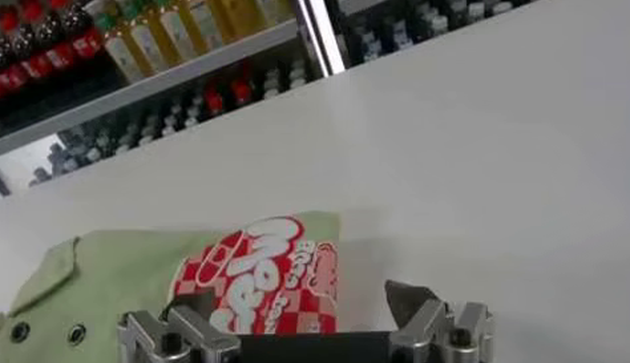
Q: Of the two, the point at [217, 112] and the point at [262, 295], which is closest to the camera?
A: In this photo, of the point at [217, 112] and the point at [262, 295], the one closer to the camera is the point at [262, 295].
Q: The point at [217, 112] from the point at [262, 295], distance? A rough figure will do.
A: The point at [217, 112] and the point at [262, 295] are 92 cm apart.
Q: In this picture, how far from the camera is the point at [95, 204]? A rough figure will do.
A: The point at [95, 204] appears at a camera distance of 46 cm.
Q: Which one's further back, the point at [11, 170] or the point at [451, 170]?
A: As for the point at [11, 170] and the point at [451, 170], the farther away is the point at [11, 170].
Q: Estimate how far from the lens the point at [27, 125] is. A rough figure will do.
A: The distance from the camera to the point at [27, 125] comes out to 109 cm.
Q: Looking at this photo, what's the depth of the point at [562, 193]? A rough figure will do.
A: The distance from the camera to the point at [562, 193] comes out to 27 cm.
